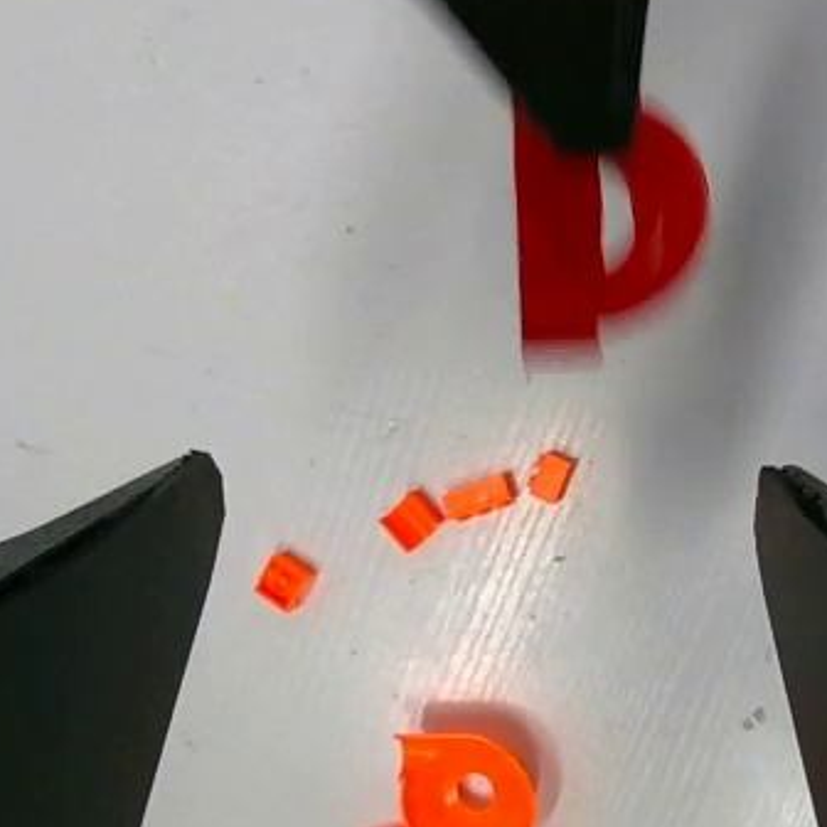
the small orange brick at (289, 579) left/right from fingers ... 8 centimeters to the left.
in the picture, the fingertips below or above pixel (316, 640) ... Above.
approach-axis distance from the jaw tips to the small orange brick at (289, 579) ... 8 centimeters.
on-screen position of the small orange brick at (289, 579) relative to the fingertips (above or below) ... Below.
